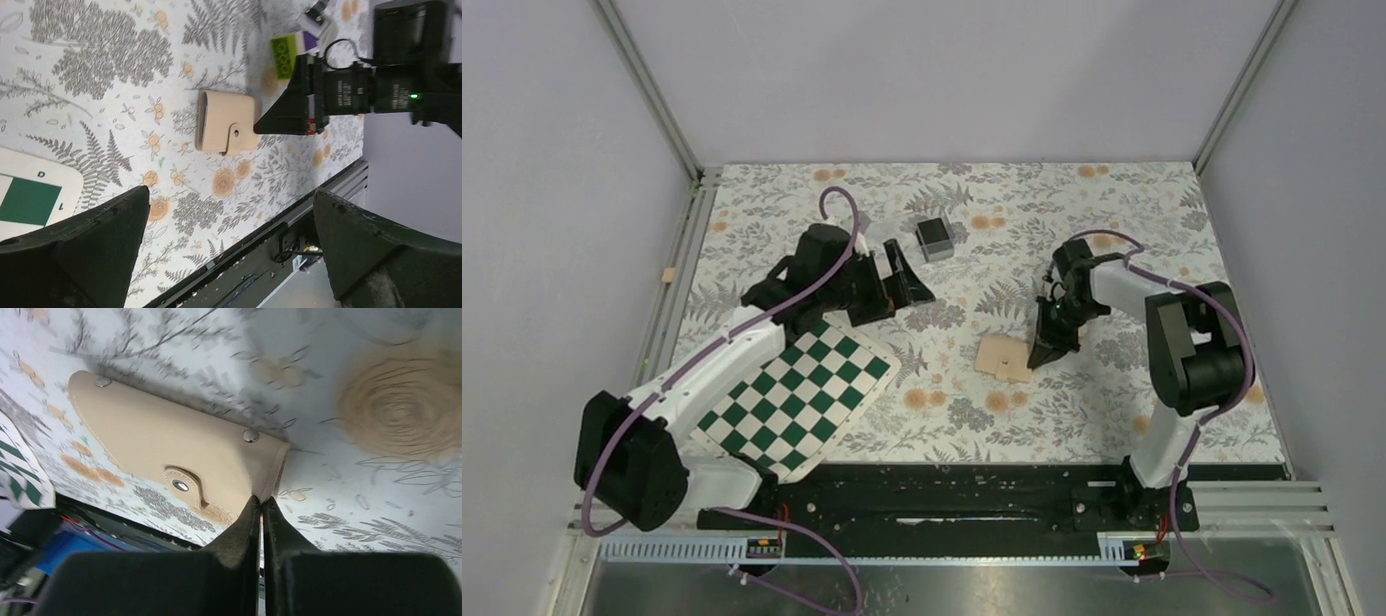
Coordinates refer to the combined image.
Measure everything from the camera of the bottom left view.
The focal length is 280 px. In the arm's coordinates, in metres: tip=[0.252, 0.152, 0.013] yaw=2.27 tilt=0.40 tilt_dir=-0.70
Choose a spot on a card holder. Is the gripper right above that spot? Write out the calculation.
Card holder: pixel (176, 445)
Where the gripper would land: (269, 484)
Offset right in the picture ≈ -0.040 m
Offset up in the picture ≈ 0.033 m
Picture right, in the arm's axes = (cos(yaw), sin(yaw)) = (cos(2.27), sin(2.27)) = (-0.644, 0.765)
Picture up, in the arm's axes = (-sin(yaw), cos(yaw)) = (-0.765, -0.644)
Move = offset right * picture right + offset up * picture up = -0.040 * (-0.644, 0.765) + 0.033 * (-0.765, -0.644) = (0.001, -0.052) m
Target = tip + move = (0.252, 0.152) + (0.001, -0.052) = (0.253, 0.100) m
Distance to move = sqrt(0.001^2 + (-0.052)^2) = 0.052 m
Lined up (within 0.02 m)? 0.052 >= 0.02, so no
